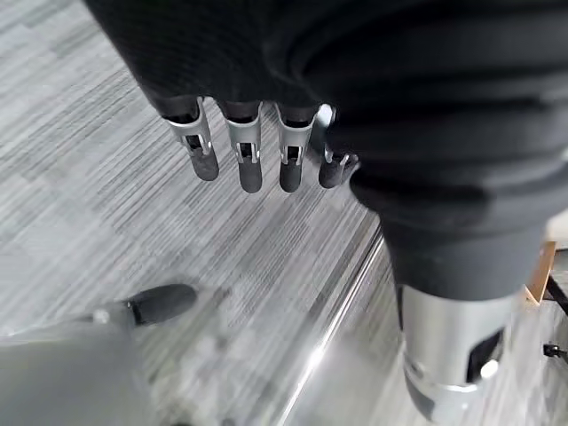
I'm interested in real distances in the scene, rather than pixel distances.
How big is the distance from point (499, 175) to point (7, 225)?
1.994ft

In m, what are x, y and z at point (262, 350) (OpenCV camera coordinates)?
(-0.053, 0.229, 0.526)

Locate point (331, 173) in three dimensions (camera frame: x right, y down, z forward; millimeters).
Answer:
(24, -33, 164)

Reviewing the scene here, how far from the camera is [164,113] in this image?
0.368 ft

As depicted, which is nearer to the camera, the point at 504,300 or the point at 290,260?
the point at 504,300

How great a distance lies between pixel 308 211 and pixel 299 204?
0.082 feet

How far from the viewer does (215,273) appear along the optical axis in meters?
0.520

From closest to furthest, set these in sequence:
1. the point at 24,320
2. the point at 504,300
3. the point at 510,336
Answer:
the point at 504,300 → the point at 24,320 → the point at 510,336

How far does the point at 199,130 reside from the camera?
0.428ft

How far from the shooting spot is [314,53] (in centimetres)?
5.5

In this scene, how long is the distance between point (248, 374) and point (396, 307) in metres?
0.340

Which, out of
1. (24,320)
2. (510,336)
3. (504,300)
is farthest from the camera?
(510,336)

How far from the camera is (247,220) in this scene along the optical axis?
0.553 meters

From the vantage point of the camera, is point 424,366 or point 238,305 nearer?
point 424,366

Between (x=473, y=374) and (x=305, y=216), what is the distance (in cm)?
52.9

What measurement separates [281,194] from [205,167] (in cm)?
42.7

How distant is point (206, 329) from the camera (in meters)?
0.500

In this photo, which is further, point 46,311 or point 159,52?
point 46,311

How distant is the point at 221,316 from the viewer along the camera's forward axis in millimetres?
512

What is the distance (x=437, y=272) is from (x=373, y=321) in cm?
57.5

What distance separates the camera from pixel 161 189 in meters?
0.510

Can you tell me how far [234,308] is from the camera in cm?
52.1

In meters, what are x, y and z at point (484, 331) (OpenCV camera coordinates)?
(0.046, 0.024, 0.066)
